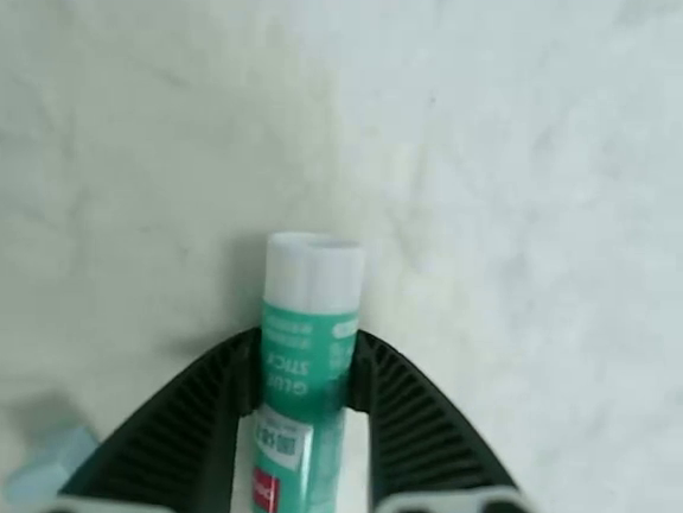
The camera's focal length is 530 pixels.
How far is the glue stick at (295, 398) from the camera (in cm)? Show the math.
Physical size ≈ 2.0 cm
Edge pixels: (262, 396), (344, 402)
Apparent size = sqrt((344 - 262)^2 + (402 - 396)^2) = 82 px
Depth = focal length * physical size / apparent size = 530 * 2.0 / 82 = 12.9 cm
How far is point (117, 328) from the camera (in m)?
0.13
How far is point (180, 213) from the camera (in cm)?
12.7
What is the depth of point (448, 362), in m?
0.14
